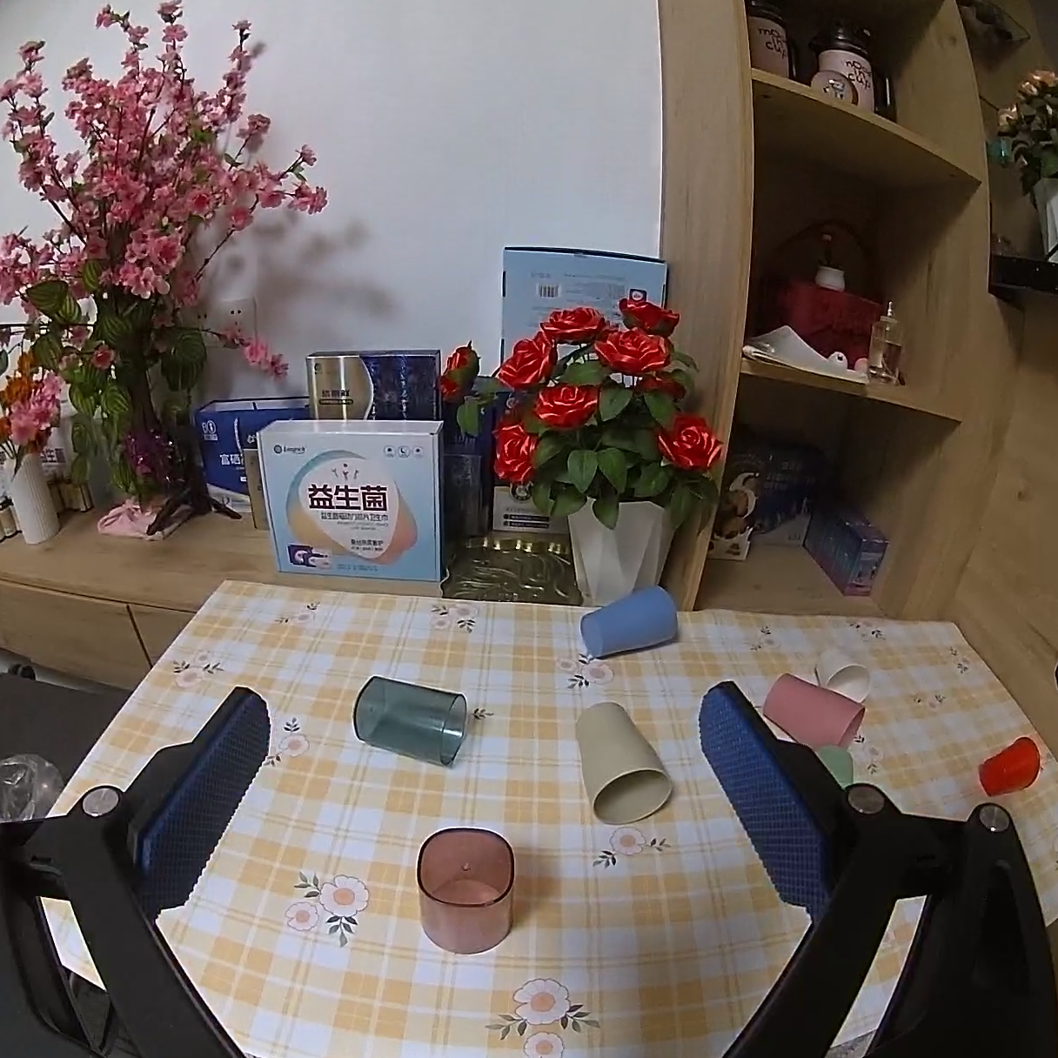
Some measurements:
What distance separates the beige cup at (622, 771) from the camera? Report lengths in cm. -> 39.1 cm or so.
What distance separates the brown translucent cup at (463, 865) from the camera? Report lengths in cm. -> 35.1 cm or so.
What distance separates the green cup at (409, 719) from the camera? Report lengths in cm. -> 45.6 cm or so.
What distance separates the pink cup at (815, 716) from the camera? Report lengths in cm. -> 45.0 cm or so.
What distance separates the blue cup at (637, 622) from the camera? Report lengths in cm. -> 61.4 cm or so.
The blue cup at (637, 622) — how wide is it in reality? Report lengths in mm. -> Close to 65 mm.
